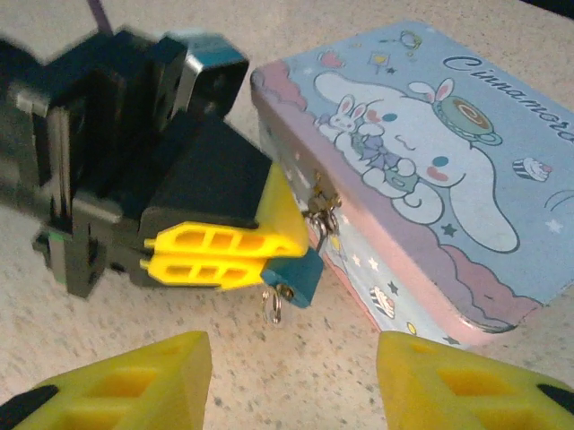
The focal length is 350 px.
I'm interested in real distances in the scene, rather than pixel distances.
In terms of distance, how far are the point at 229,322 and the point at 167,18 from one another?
0.35m

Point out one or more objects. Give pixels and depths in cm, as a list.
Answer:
- small teal padlock [305, 270]: 15.0 cm
- key [277, 307]: 18.9 cm
- pale tin box [430, 170]: 15.3 cm

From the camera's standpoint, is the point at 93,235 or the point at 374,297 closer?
the point at 93,235

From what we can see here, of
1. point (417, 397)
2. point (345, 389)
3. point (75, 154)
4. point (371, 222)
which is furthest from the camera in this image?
point (345, 389)

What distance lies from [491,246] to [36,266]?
239 mm

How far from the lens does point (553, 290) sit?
0.396 ft

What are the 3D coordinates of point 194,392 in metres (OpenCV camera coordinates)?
(-0.022, 0.040, 0.080)

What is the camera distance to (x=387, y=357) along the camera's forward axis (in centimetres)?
8.4

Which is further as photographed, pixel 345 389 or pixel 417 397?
pixel 345 389

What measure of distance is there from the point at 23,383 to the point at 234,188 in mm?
150

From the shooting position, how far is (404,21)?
0.23m

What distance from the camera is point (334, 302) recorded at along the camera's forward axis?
19.6 cm

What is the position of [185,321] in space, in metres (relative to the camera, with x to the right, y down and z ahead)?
(-0.056, 0.055, 0.189)

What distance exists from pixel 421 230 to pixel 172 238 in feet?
0.30

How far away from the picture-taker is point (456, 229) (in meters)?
0.14

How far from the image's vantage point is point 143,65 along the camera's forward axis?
4.26 inches

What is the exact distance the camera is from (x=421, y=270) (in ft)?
0.41

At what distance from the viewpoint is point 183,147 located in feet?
0.43
